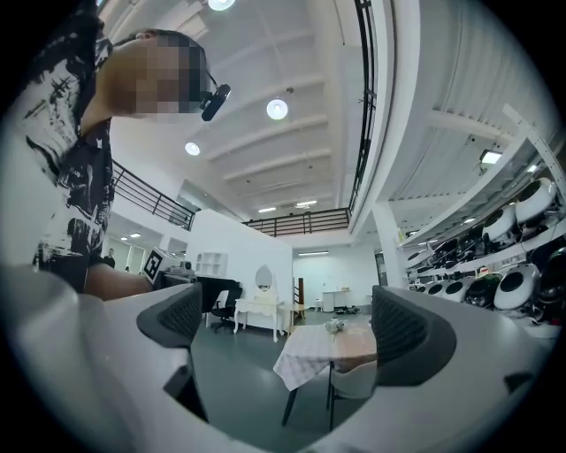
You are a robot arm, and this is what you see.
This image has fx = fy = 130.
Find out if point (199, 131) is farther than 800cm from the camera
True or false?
False
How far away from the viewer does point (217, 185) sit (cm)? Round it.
659cm
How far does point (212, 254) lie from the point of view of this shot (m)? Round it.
3.67m
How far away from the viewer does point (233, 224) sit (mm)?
4098mm
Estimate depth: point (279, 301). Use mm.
2831mm
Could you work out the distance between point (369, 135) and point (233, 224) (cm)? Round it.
421cm
